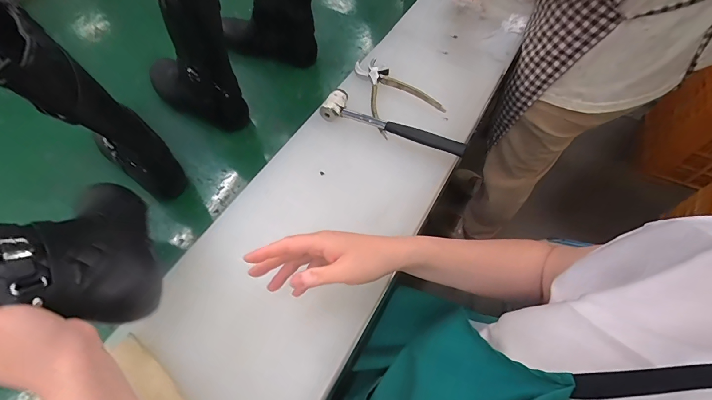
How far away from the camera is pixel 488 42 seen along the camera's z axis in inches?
28.54

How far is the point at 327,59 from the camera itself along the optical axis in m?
0.739

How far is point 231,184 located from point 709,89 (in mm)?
1534

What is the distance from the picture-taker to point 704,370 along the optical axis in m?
0.174

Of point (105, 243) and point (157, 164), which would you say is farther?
point (157, 164)

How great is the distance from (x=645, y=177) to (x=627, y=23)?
132.1cm

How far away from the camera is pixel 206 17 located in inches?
17.48

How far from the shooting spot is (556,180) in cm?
162.4

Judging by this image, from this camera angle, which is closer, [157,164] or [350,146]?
[157,164]

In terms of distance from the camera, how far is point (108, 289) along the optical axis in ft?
1.018

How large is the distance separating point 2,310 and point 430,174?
1.607 feet

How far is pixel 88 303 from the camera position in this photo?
298 mm

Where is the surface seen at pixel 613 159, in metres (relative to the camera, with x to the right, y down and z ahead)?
(1.087, -0.169, 1.481)

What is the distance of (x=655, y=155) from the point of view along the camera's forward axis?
141.5 centimetres

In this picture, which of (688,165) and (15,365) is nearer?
(15,365)

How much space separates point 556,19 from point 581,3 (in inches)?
2.11

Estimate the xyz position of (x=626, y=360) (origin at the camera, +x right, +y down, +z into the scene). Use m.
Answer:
(0.163, 0.097, 0.211)

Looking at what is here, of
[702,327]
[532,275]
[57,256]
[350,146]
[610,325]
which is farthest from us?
[350,146]

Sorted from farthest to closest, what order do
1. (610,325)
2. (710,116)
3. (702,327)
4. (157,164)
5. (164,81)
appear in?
(710,116) → (164,81) → (157,164) → (610,325) → (702,327)

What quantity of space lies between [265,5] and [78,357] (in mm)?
635

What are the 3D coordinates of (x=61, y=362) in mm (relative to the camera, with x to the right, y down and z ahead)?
(-212, 117, 253)

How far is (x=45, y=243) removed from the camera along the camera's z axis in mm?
308

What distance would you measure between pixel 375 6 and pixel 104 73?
28.63 inches
